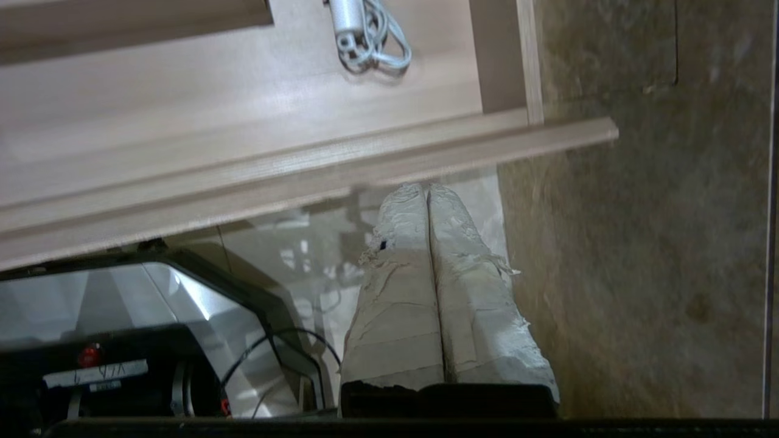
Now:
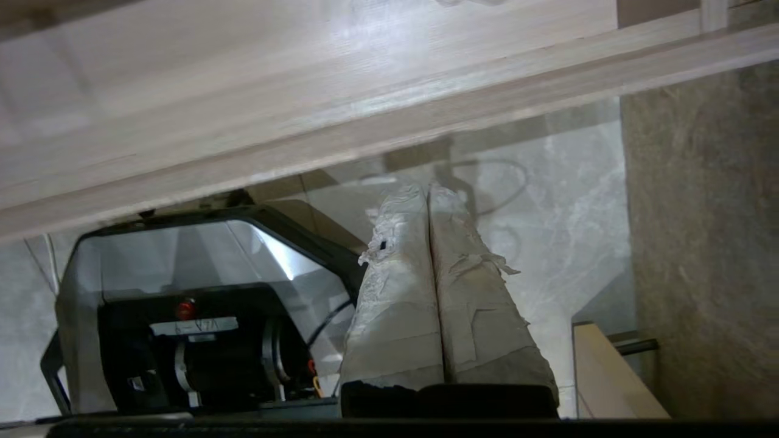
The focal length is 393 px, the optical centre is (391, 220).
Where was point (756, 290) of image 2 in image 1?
[590, 308]
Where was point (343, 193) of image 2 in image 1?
[258, 236]
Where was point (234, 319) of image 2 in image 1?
[143, 362]
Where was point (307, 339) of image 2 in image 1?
[221, 378]
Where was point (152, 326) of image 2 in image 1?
[45, 377]
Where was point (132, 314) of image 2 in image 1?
[22, 366]
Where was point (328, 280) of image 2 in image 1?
[245, 318]
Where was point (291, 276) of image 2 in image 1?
[208, 315]
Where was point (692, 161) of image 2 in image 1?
[545, 210]
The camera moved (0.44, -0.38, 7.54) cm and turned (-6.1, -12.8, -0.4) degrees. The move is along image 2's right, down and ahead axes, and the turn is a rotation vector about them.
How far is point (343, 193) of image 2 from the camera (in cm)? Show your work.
Same point in image 1: (258, 236)
Lens distortion: small
Corrected for the turn = (258, 236) rotated by (6.1, 12.8, 0.4) degrees = (350, 194)
Shift in x = 350 - 343 = 7 px, too small to triangulate
Estimated depth ≈ 72.8 cm
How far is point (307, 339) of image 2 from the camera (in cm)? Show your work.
Same point in image 1: (221, 378)
Lens distortion: small
Corrected for the turn = (221, 378) rotated by (6.1, 12.8, 0.4) degrees = (321, 322)
Shift in y = 322 - 339 = -17 px
Pixels from centre = 322 - 220 = 102 px
Depth = (focal length · move down - pixels from centre · move ahead) / shift = (393 · (-0.38) - 102 · 7.54) / (-17) = (-149.34 - 769.08) / (-17) = -918.42 / (-17) = 54.0 cm
